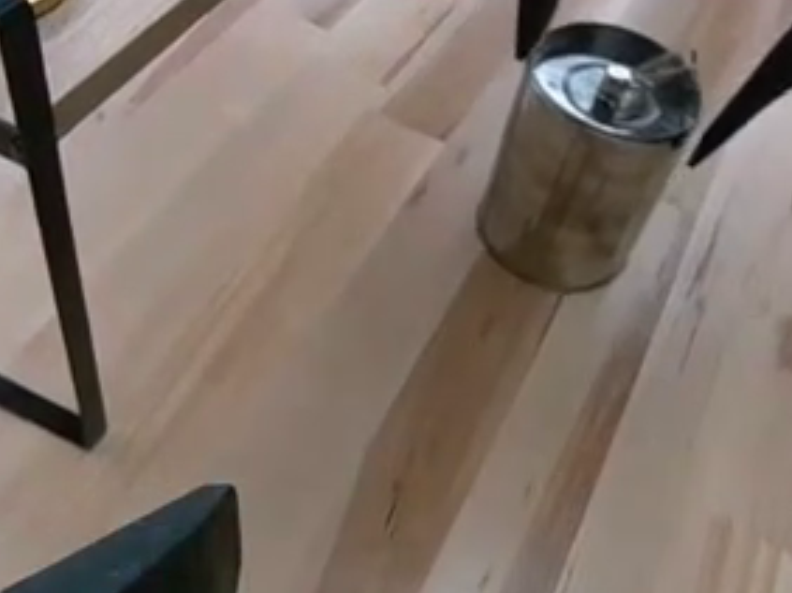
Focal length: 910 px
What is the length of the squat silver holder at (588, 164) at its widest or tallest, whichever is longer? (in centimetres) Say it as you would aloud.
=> twelve centimetres
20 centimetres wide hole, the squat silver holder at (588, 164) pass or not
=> yes
